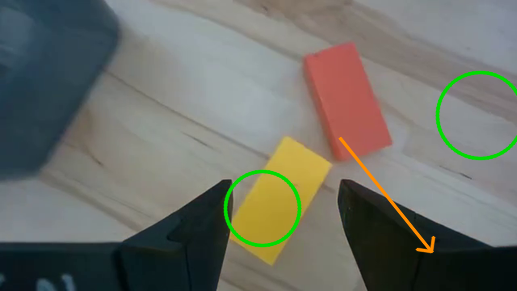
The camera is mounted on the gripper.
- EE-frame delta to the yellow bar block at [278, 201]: 0.2 centimeters left, 1.7 centimeters down, 1.9 centimeters forward
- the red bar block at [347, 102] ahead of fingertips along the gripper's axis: 4.3 centimeters
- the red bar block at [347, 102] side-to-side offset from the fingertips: 3.5 centimeters right
